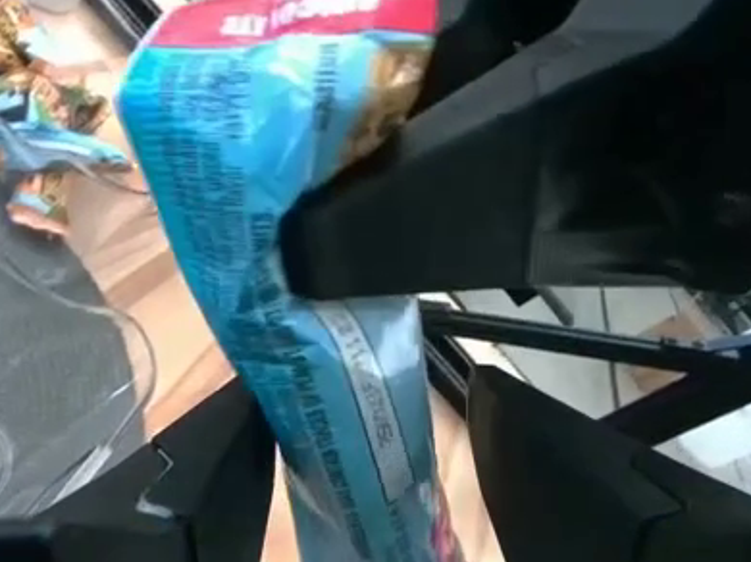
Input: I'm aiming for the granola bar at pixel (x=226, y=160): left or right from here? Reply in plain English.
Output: Relative to the end effector, the granola bar at pixel (x=226, y=160) falls on the left.
